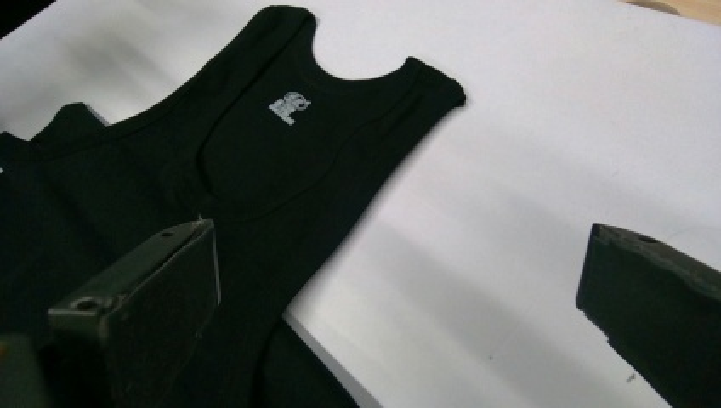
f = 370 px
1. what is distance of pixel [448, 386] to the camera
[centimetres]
16.9
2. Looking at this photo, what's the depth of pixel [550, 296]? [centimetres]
17.6
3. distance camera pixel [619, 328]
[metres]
0.080
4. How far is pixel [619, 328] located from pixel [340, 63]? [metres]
0.251
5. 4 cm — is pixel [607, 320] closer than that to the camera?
No.
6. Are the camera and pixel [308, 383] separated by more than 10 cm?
Yes.
